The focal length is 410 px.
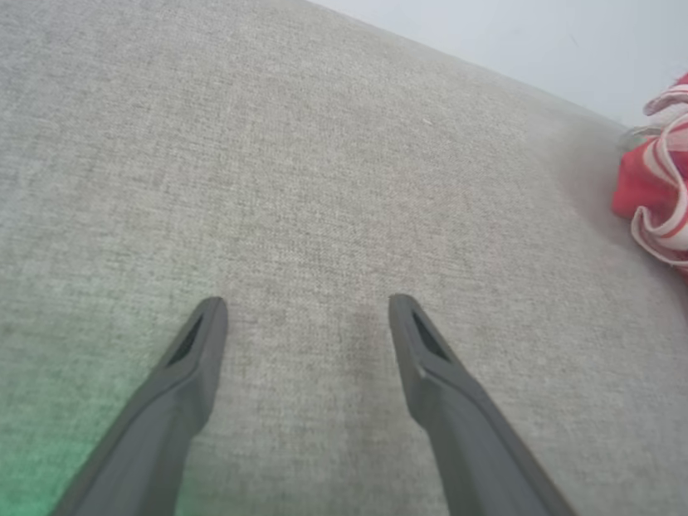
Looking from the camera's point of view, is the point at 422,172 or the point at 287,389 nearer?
the point at 287,389

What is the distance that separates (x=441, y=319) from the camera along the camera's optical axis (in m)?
0.13

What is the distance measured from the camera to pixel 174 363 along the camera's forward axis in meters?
0.08

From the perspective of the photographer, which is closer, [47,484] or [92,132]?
[47,484]

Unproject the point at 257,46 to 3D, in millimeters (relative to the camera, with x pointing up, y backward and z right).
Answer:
(103, -192, -42)

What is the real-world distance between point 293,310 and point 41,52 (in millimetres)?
134

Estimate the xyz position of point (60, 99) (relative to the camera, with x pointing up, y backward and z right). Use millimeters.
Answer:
(53, -125, -94)

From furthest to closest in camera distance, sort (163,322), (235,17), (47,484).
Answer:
1. (235,17)
2. (163,322)
3. (47,484)

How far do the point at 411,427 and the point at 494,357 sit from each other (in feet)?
0.12

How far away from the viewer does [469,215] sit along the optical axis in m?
0.17

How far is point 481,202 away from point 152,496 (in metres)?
0.15

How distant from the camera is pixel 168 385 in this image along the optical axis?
73 millimetres

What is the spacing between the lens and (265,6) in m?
0.23

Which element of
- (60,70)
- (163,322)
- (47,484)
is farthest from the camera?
(60,70)

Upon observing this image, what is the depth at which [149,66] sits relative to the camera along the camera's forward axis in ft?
0.50

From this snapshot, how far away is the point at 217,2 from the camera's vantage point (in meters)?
0.21

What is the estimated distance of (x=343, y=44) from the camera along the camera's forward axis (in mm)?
230

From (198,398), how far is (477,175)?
152mm

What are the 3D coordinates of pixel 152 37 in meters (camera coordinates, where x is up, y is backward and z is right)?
(0.095, -0.165, -0.083)

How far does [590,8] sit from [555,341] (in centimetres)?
51.5

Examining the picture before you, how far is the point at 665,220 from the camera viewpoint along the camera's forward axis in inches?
7.21

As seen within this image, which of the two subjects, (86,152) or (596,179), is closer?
(86,152)

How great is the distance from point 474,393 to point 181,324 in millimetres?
67
